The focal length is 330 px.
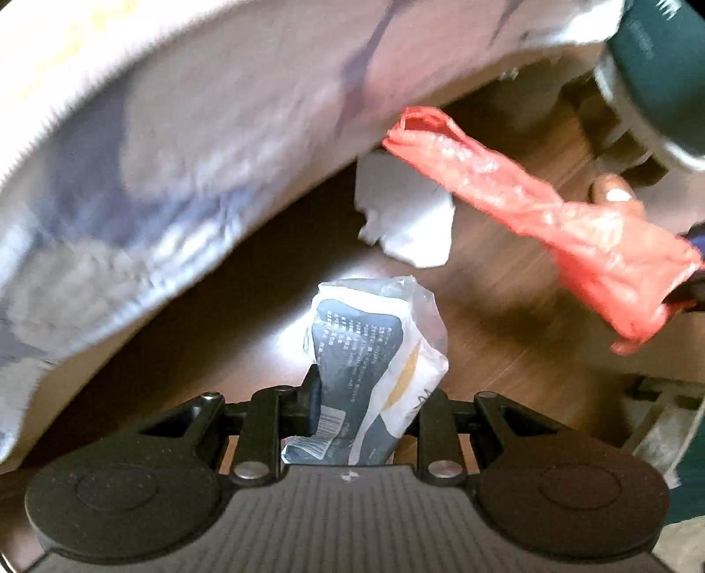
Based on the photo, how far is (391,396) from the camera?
0.096 metres

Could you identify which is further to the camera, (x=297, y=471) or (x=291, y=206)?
(x=291, y=206)

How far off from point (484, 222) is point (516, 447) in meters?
0.394

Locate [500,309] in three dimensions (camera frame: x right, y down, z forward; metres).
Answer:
(0.195, 0.020, 0.398)

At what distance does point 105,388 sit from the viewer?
369mm

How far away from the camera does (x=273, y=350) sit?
15.09 inches

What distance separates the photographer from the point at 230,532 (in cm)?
4.2

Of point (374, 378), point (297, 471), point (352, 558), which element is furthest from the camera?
point (374, 378)

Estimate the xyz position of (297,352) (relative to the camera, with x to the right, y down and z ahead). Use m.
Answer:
(-0.062, 0.069, 0.383)

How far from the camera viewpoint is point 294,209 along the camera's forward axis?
1.295 ft

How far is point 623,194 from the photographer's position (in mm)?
365

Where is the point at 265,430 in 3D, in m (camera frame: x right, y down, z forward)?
(-0.021, 0.034, 0.076)

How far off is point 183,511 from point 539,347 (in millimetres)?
456

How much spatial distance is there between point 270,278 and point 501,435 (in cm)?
35.1

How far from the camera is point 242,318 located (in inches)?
15.16

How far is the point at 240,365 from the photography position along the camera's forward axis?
38.1 cm

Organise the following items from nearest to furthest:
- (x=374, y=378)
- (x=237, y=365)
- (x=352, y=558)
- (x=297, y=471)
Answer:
(x=352, y=558) → (x=297, y=471) → (x=374, y=378) → (x=237, y=365)

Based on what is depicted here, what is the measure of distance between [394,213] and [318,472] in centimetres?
36.7

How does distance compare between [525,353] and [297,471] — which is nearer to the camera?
[297,471]

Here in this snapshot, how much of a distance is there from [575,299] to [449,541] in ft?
1.570

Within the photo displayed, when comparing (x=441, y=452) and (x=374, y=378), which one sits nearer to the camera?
(x=441, y=452)

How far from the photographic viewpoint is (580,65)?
17.45 inches

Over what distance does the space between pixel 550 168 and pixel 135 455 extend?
560 mm
